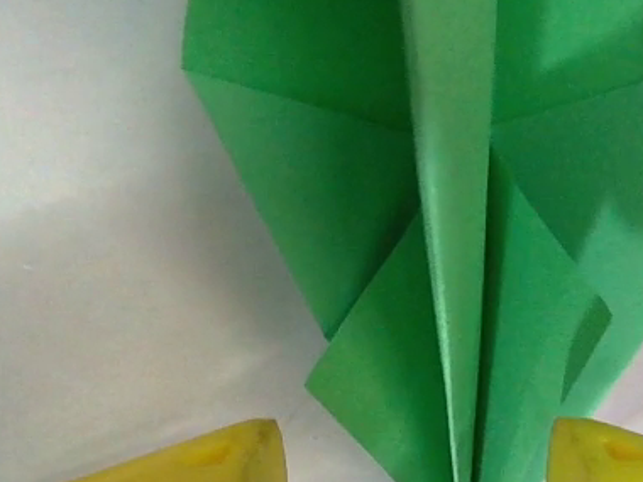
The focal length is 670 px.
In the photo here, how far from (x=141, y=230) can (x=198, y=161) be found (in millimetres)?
12

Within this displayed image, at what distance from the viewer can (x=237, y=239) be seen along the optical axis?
10.2 cm

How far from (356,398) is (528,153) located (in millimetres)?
45

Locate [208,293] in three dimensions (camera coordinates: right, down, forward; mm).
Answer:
(-17, 8, 103)

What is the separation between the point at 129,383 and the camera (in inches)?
4.03

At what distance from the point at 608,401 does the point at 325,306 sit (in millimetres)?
94

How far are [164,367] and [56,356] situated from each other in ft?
0.050

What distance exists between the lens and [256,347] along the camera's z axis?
0.109 meters

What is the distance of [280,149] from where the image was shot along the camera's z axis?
3.50 inches

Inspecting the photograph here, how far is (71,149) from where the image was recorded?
0.088m

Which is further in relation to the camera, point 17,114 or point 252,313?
point 252,313

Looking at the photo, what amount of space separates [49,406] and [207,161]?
0.133 ft

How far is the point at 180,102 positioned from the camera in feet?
0.301

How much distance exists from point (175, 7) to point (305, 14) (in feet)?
0.059

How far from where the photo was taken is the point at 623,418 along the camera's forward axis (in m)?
0.161

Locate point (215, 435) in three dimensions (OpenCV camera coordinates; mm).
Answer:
(-13, 25, 88)

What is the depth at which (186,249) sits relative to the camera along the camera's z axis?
0.325ft

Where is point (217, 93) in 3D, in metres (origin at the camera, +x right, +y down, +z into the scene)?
(-0.013, -0.019, 0.088)

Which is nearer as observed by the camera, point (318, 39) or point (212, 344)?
point (318, 39)

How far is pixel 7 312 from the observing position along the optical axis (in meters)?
0.092

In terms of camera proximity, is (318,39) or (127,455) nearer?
(318,39)
